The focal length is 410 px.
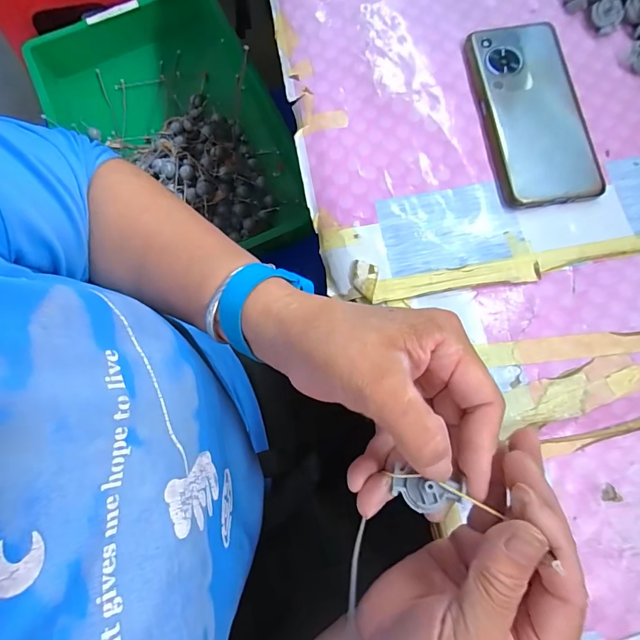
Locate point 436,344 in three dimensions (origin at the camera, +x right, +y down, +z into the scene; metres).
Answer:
(0.057, 0.012, 0.201)

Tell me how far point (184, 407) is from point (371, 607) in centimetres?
15.2

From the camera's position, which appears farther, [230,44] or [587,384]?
[230,44]

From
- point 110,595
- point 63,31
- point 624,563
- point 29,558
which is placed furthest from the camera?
point 63,31

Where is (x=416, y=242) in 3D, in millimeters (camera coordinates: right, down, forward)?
(76, -62, 322)

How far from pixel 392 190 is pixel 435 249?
0.200 feet

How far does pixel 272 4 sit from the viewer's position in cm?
39.2

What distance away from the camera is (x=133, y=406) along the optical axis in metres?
0.210

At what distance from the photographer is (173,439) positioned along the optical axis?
0.768 ft

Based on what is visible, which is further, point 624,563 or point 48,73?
point 48,73

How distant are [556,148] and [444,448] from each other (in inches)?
10.99

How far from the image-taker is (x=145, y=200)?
283mm

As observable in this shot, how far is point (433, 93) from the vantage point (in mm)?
349

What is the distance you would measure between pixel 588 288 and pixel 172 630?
0.346m

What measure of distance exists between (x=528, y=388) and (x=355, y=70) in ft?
0.982

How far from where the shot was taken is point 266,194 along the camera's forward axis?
0.738 metres

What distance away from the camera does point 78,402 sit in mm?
186

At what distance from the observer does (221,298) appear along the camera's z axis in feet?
0.814

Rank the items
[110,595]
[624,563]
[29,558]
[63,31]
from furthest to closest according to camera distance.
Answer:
1. [63,31]
2. [624,563]
3. [110,595]
4. [29,558]

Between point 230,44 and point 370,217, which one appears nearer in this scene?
point 370,217

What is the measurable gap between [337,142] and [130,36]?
0.710m

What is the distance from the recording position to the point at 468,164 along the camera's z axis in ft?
1.102

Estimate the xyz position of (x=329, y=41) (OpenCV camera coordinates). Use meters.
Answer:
(0.008, -0.249, 0.365)
